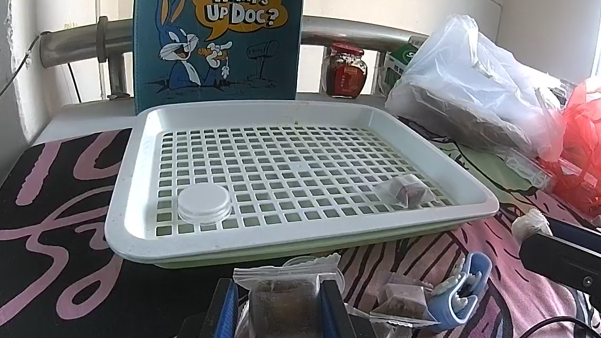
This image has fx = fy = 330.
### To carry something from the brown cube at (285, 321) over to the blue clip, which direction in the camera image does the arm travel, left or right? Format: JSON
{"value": "right"}

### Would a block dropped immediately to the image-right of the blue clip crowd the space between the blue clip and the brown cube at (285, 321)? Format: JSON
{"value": "no"}

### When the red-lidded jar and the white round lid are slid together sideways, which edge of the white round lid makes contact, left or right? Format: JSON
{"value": "right"}

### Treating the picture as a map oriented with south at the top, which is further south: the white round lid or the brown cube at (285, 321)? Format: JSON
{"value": "the white round lid"}

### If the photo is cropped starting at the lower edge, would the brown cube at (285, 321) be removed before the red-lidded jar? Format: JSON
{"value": "yes"}

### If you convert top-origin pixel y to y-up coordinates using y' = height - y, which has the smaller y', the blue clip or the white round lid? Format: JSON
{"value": "the blue clip"}

